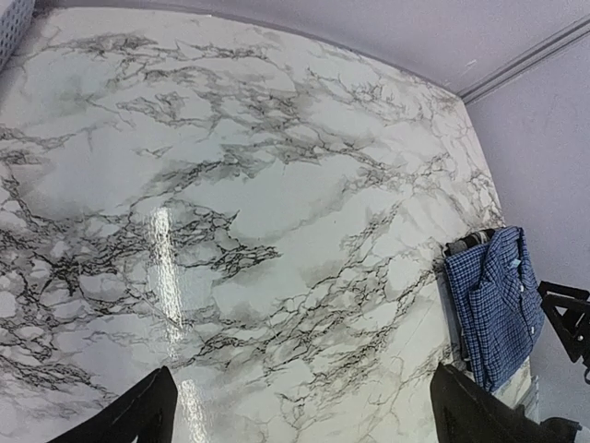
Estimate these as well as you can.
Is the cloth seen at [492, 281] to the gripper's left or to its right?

right

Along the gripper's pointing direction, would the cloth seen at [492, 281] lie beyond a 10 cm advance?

yes

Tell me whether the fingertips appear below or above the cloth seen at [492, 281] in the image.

below

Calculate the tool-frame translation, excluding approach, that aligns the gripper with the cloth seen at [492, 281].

right 27.4 cm, down 14.4 cm

